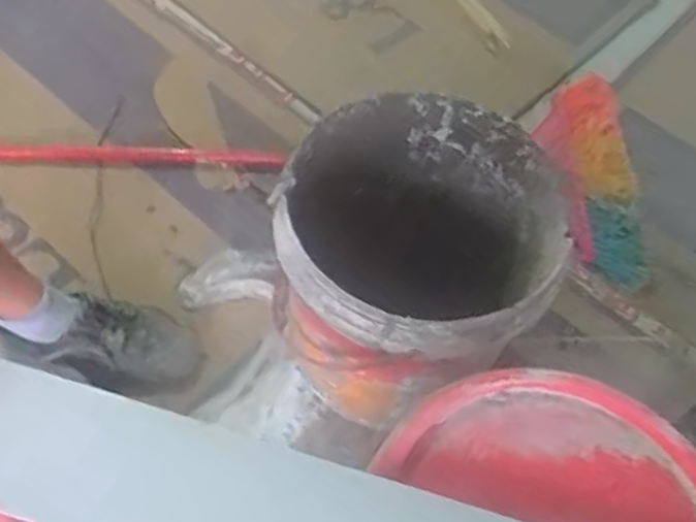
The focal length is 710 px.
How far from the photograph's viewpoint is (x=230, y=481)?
538 mm

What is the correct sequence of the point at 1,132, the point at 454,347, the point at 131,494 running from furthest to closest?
1. the point at 1,132
2. the point at 454,347
3. the point at 131,494

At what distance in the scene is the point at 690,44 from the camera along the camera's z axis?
1.373 m

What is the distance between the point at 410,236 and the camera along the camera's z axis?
1004 millimetres

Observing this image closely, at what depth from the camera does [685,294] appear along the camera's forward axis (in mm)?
1065

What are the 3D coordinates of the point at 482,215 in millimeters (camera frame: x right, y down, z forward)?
(174, -59, 921)

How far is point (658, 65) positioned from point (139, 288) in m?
1.067

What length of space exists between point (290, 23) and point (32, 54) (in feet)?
1.605

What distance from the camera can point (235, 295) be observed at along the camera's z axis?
1.054 metres

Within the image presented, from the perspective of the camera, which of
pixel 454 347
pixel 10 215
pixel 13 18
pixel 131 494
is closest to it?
pixel 131 494

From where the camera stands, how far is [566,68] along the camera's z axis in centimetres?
131.8

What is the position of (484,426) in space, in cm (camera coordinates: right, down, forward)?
(11.7, 14.1, 61.0)

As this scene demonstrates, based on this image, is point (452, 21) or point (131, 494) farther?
point (452, 21)

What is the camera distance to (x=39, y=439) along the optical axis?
1.762 feet

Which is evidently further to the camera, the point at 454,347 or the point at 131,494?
the point at 454,347

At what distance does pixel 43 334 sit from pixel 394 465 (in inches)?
21.32

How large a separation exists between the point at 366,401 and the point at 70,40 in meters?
0.941

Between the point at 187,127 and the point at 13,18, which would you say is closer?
the point at 187,127

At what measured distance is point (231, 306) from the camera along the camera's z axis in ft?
3.438

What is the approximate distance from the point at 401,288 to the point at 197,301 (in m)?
0.300

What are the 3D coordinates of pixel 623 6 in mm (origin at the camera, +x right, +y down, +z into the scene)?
(528, -488, 1370)

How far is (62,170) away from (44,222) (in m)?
0.103

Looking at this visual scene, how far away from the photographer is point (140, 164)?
3.889 ft
